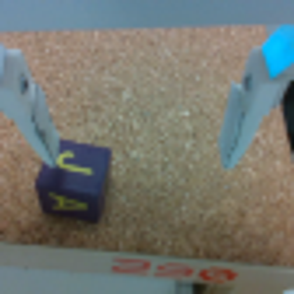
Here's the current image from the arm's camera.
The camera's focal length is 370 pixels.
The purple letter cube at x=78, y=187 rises 3 cm from the work surface.
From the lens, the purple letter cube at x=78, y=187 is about 20 cm away.
